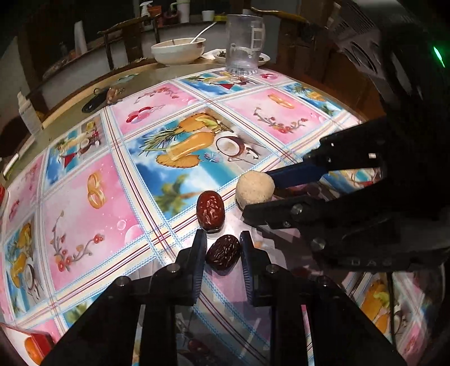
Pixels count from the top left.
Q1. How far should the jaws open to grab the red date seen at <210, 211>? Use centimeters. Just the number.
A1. 2.2

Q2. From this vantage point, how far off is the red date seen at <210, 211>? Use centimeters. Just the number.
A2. 12.6

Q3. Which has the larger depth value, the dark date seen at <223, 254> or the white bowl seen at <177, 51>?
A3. white bowl

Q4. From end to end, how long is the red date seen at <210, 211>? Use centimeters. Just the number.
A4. 3.3

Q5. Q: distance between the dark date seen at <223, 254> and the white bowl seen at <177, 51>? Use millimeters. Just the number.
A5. 526

